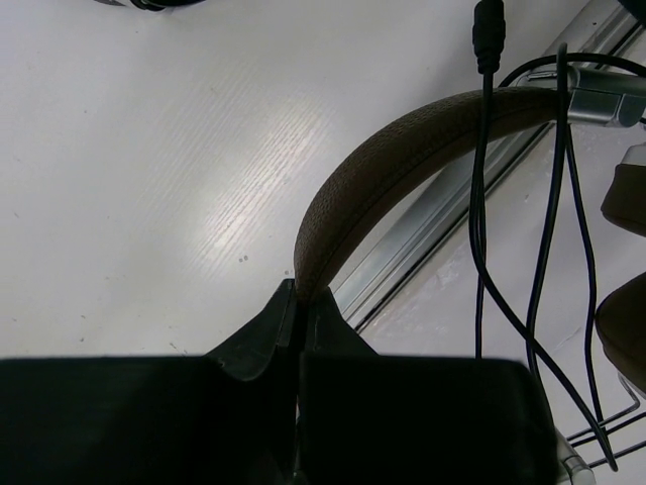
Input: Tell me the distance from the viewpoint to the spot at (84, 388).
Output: roughly 1.3 inches
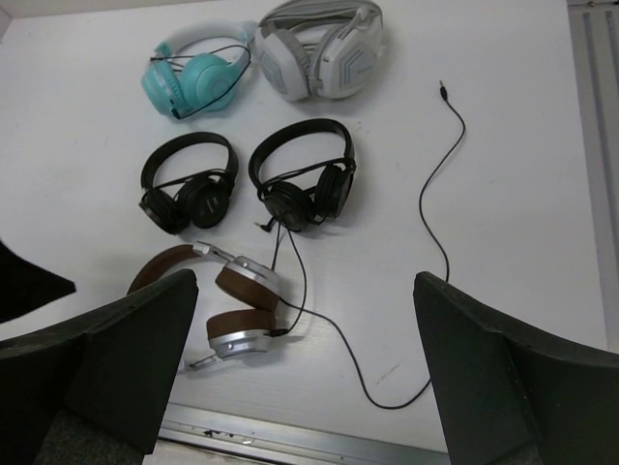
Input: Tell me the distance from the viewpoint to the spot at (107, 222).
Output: roughly 23.0 inches
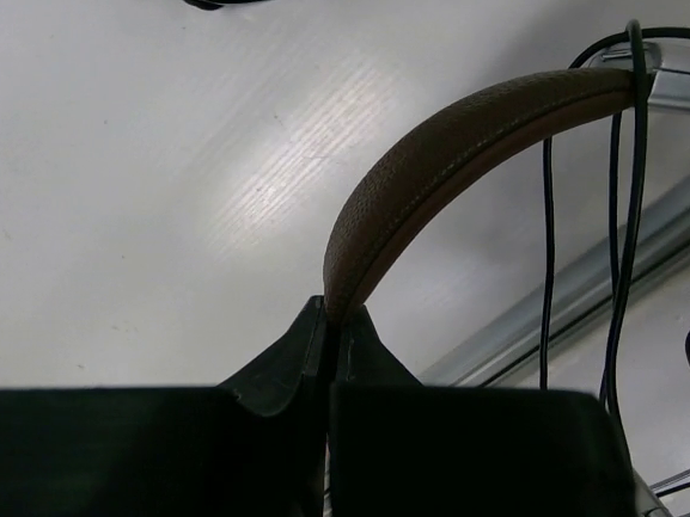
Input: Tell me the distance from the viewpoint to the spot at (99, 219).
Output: roughly 12.5 inches
